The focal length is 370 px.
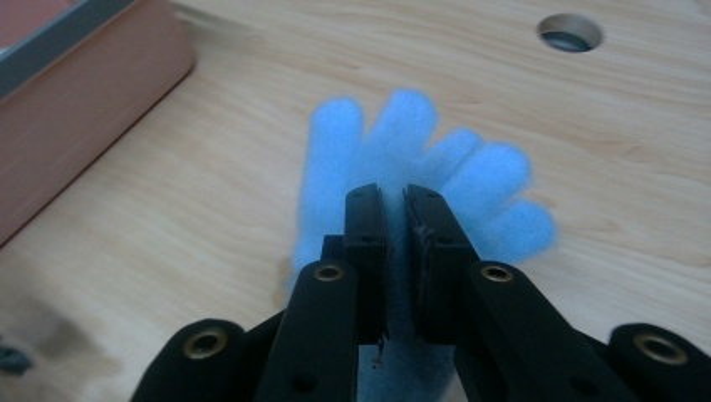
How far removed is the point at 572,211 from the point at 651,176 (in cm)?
5.8

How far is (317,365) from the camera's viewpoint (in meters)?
0.05

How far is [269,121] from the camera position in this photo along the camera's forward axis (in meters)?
0.27

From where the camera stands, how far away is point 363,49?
0.30 m

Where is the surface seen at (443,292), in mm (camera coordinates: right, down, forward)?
(19, 20, 78)

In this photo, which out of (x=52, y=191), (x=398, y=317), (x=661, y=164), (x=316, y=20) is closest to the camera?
(x=398, y=317)

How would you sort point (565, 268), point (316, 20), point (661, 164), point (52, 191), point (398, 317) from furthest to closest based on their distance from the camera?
point (316, 20) > point (52, 191) > point (661, 164) > point (565, 268) > point (398, 317)

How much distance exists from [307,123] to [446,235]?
0.21 m

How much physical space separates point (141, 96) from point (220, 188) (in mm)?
105

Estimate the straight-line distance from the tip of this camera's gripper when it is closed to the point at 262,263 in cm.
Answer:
12.7

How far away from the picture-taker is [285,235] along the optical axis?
225 mm

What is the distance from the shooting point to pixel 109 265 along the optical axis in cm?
22.5

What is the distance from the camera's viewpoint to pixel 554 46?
0.29 m

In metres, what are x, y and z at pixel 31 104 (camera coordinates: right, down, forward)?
(-0.191, -0.057, 0.214)

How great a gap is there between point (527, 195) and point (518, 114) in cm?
6.6

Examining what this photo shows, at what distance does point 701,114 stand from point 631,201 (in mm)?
93

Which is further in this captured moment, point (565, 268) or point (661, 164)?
point (661, 164)

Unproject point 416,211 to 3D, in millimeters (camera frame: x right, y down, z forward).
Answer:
(16, 3, 92)

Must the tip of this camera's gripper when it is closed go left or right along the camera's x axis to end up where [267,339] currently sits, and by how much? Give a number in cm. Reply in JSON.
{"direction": "left", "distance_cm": 2.4}

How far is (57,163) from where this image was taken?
0.24 m

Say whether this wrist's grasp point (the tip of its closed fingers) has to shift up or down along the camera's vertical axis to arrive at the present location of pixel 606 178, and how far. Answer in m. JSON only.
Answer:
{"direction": "up", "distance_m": 0.020}

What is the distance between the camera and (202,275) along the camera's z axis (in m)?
0.22

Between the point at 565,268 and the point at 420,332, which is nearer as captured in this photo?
the point at 420,332

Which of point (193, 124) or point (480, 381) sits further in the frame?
point (193, 124)

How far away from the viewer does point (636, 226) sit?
0.684ft

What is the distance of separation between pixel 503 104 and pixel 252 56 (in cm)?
20.9

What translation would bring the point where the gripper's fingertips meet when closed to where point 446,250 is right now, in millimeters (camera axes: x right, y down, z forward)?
(10, 4, -36)
